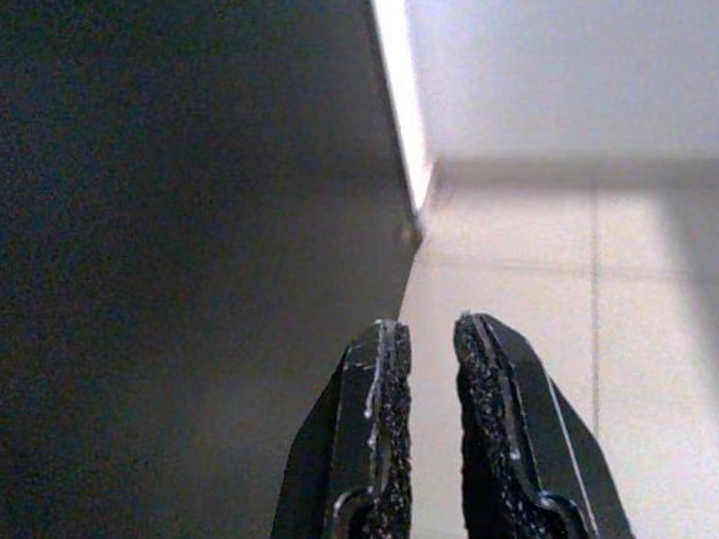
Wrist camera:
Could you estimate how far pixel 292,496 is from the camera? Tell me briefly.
6.7 centimeters.
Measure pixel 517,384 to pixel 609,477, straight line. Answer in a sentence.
I get 1.7 centimeters.
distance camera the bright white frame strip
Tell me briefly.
Roughly 91.4 centimeters from the viewpoint.
